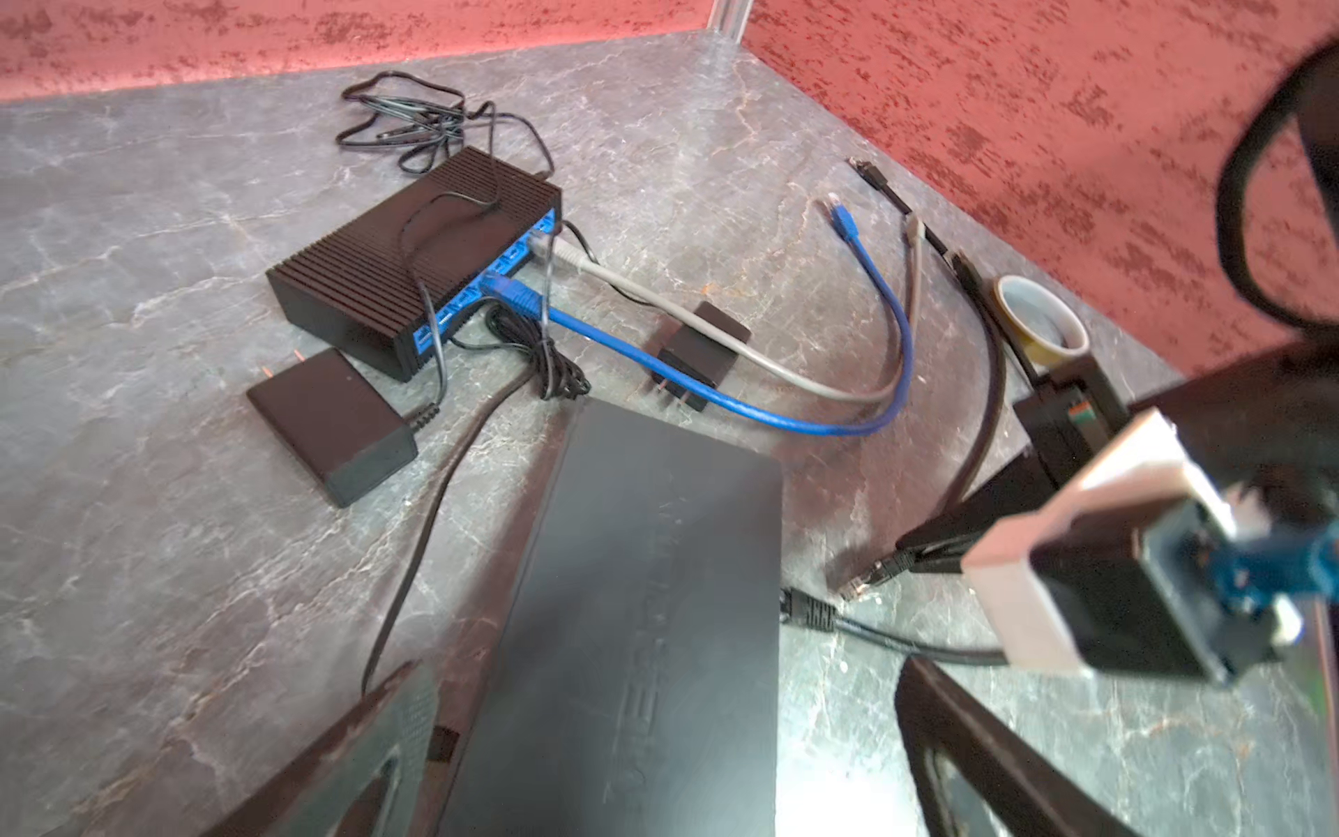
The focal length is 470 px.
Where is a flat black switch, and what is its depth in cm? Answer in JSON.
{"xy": [637, 579], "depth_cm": 18.0}
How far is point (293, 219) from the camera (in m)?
0.259
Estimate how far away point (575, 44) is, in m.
0.462
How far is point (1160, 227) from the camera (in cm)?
45.5
